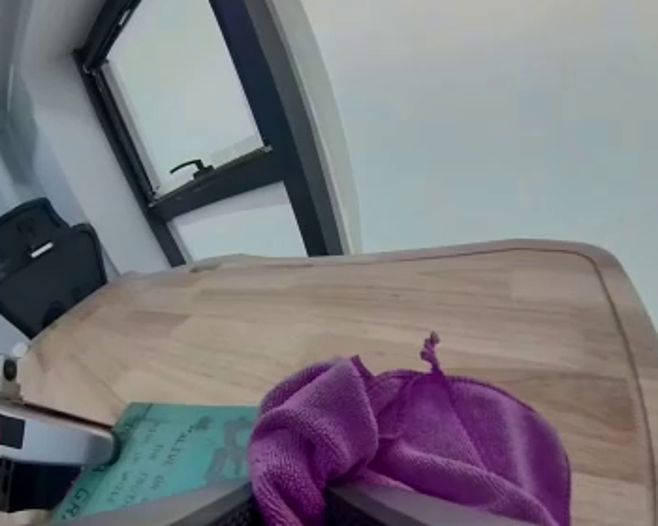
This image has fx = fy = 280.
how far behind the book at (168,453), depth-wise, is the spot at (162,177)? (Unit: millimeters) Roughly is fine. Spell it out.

one thousand sixteen millimetres

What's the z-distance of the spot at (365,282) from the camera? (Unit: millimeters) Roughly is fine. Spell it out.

three hundred twenty-five millimetres

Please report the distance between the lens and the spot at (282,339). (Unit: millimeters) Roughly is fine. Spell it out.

two hundred sixty-five millimetres

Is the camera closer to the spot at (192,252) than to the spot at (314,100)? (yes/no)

no

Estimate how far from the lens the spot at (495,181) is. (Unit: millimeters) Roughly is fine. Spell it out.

five hundred eighty-six millimetres

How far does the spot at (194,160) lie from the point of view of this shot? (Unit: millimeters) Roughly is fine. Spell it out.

nine hundred ninety-nine millimetres

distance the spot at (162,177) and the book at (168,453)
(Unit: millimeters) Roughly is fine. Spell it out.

one thousand two hundred eighty-six millimetres

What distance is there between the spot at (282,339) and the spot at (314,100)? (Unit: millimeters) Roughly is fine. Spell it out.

six hundred seventy millimetres

